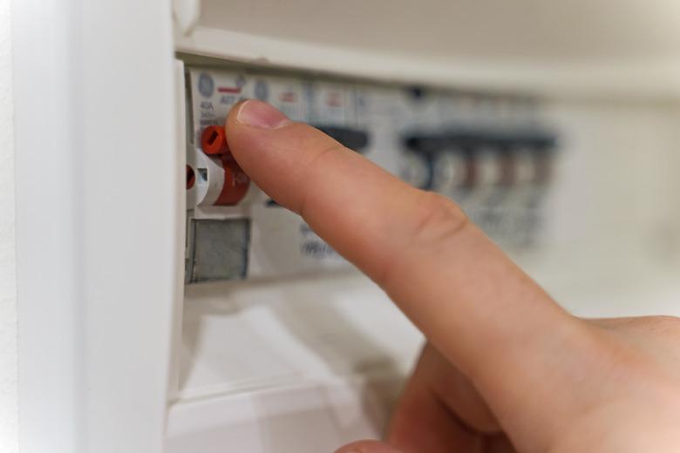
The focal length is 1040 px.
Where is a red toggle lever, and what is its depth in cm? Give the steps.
Location: (228, 165)
Endpoints: (210, 125), (238, 202)
Span in the image = √((238 - 210)² + (202 - 125)²) = 82 px
Real span ≈ 2.2 cm
Distance from the camera = focal length · real span / span in the image = 1040 · 2.2 / 82 = 27.9 cm
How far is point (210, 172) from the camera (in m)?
0.27
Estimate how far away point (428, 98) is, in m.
0.38
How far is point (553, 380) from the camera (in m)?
0.23
